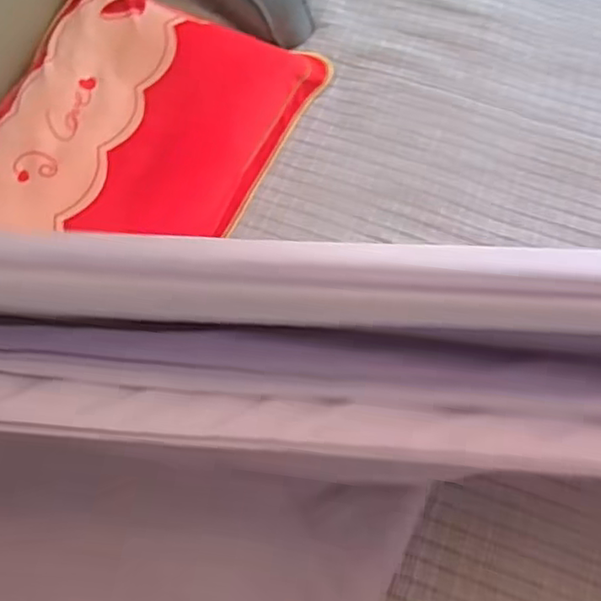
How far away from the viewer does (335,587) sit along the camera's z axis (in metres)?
0.79

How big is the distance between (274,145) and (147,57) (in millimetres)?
246

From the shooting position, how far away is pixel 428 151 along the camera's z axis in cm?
103.3

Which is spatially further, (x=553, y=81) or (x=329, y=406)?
(x=553, y=81)

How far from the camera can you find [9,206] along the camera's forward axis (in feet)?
3.06

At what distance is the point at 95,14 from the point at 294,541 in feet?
2.82

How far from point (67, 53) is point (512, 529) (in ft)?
3.19

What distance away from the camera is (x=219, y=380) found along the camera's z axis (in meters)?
0.23

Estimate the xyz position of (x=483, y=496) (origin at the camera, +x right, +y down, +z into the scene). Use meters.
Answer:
(0.247, 0.259, 0.877)

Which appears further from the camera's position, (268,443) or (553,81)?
(553,81)

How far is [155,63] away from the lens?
100.6cm

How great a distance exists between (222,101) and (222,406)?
0.88 meters

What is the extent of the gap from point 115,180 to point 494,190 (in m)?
0.61

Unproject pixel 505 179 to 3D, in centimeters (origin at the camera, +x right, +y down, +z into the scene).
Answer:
(34.0, -20.5, 103.2)

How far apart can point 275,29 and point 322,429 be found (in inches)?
41.19

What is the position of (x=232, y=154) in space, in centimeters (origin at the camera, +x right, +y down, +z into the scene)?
(-10.9, -24.0, 101.3)

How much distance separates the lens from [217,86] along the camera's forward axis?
1.01 metres

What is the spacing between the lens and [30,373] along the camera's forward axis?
226 mm

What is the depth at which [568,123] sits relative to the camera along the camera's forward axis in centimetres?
106.0

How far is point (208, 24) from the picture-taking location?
1.05 metres
